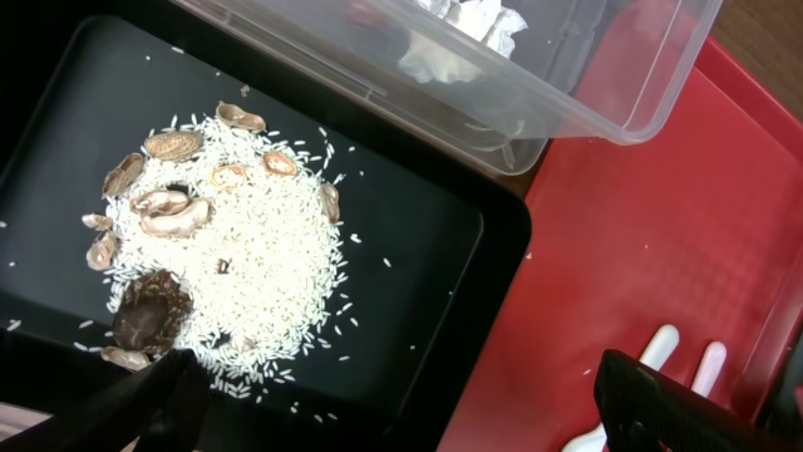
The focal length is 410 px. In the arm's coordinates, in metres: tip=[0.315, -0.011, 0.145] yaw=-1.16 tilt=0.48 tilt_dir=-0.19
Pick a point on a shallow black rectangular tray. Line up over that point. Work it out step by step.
Shallow black rectangular tray: pixel (436, 220)
Going straight down, the gripper lands at: (326, 267)
Offset right in the picture ≈ 0.069 m
Offset up in the picture ≈ 0.028 m
Picture right, in the arm's axes = (cos(yaw), sin(yaw)) = (cos(-1.16), sin(-1.16)) = (0.399, -0.917)
Picture up, in the arm's axes = (-sin(yaw), cos(yaw)) = (0.917, 0.399)
Move = offset right × picture right + offset up × picture up = 0.069 × (0.399, -0.917) + 0.028 × (0.917, 0.399) = (0.053, -0.052) m
Target = tip + move = (0.315, -0.011) + (0.053, -0.052) = (0.368, -0.063) m
Distance to move = √(0.053² + (-0.052)²) = 0.074 m
Lined up before moving (within 0.02 m)? 0.074 ≥ 0.02, so no
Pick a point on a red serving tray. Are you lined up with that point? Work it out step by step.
Red serving tray: pixel (668, 215)
Going straight down, the gripper lands at: (326, 267)
Offset right in the picture ≈ 0.263 m
Offset up in the picture ≈ 0.031 m
Picture right, in the arm's axes = (cos(yaw), sin(yaw)) = (cos(-1.16), sin(-1.16)) = (0.399, -0.917)
Picture up, in the arm's axes = (-sin(yaw), cos(yaw)) = (0.917, 0.399)
Move = offset right × picture right + offset up × picture up = 0.263 × (0.399, -0.917) + 0.031 × (0.917, 0.399) = (0.133, -0.229) m
Target = tip + move = (0.315, -0.011) + (0.133, -0.229) = (0.448, -0.240) m
Distance to move = √(0.133² + (-0.229)²) = 0.265 m
Lined up (within 0.02 m)? 0.265 ≥ 0.02, so no
